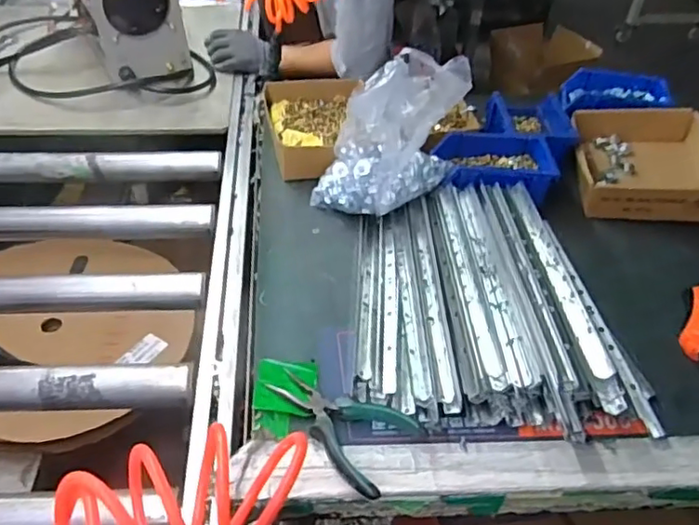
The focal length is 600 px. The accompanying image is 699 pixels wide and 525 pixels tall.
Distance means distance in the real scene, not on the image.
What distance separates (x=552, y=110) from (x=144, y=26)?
0.715m

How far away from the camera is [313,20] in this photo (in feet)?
3.788

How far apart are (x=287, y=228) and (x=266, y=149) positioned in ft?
0.606

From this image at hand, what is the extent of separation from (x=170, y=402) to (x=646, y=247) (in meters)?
0.649

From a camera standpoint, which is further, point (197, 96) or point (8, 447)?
point (197, 96)

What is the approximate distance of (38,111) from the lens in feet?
3.377

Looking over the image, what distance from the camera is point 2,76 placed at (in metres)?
1.101

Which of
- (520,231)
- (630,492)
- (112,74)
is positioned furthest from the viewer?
(112,74)

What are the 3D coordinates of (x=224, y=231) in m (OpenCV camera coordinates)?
(-0.171, -0.042, 0.806)

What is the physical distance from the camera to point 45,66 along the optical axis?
1.176 m

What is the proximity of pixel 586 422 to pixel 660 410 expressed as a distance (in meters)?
0.076

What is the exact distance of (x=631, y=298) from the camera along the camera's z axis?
29.46 inches

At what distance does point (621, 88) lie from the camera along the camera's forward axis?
1.050 meters

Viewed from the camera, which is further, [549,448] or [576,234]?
[576,234]

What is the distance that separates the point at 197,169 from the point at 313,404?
0.534m

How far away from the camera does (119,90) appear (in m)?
1.081

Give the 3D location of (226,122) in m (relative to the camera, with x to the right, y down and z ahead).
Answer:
(-0.215, -0.243, 1.031)

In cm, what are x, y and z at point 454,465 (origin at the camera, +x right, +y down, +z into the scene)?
(9.3, 18.3, 54.3)

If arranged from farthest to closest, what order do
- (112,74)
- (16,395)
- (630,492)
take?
(112,74) → (16,395) → (630,492)

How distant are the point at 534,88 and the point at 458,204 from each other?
1.528 metres

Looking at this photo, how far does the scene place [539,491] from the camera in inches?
21.27

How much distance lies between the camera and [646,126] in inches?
38.44

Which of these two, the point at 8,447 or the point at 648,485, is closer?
the point at 648,485
